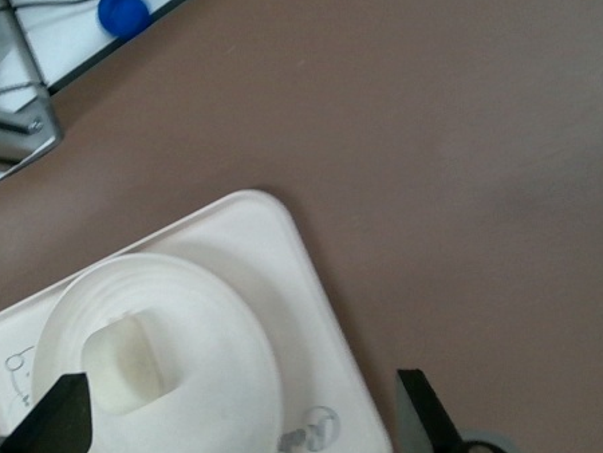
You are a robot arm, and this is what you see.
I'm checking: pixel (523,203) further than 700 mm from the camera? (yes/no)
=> No
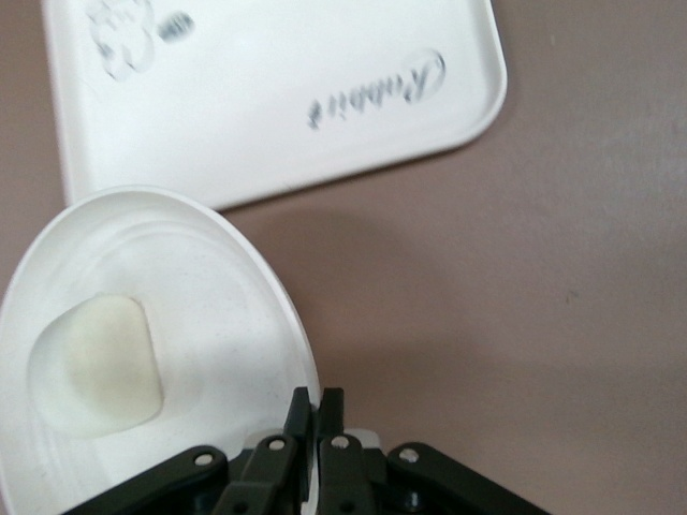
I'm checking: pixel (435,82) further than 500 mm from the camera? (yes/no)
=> No
